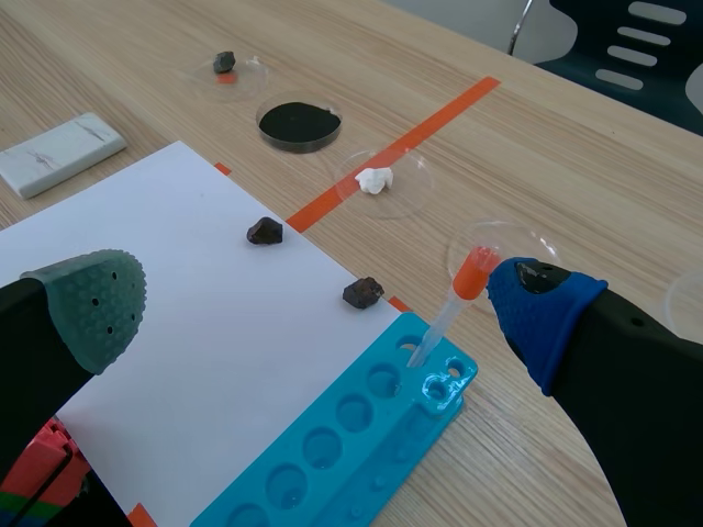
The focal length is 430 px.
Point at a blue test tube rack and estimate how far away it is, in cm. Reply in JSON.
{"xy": [339, 449], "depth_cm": 24.3}
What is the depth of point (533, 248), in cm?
35.8
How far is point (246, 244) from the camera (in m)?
0.351
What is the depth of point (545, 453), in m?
0.262
